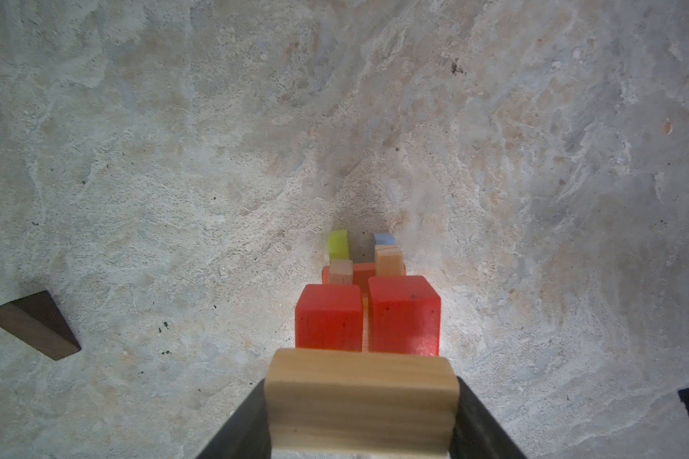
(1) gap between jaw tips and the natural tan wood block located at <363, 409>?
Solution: Roughly 1.4 centimeters
